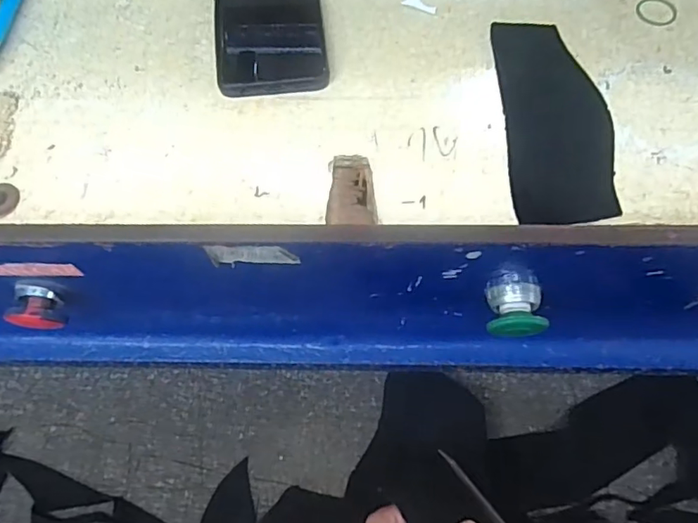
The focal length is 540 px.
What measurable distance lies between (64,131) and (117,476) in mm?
346

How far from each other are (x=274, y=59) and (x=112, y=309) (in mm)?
236

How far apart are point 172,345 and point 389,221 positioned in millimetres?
258

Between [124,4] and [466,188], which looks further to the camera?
[124,4]

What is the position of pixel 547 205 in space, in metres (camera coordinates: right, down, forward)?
(0.118, -0.034, 0.328)

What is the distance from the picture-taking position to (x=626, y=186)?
1.094ft

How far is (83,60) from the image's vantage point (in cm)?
37.1

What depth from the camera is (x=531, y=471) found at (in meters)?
0.55

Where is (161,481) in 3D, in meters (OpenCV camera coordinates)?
(-0.182, 0.213, 0.529)

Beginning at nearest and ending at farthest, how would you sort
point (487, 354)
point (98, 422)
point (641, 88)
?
point (641, 88)
point (487, 354)
point (98, 422)

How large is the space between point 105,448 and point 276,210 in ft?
1.18

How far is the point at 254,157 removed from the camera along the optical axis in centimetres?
33.9

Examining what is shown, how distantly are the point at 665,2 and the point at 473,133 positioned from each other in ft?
0.63

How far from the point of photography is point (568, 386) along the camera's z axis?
58.0cm

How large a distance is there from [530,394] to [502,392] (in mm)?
29

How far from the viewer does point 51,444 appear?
535mm

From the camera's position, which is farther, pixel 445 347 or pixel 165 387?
pixel 165 387

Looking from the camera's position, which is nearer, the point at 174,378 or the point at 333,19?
the point at 333,19

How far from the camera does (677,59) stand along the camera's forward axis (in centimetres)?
37.7

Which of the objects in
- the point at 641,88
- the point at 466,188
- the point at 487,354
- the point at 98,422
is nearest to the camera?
the point at 466,188

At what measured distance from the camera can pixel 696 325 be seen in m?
0.47

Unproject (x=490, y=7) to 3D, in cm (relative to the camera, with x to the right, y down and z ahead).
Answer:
(10.4, -18.8, 39.5)

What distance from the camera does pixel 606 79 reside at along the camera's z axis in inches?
14.42
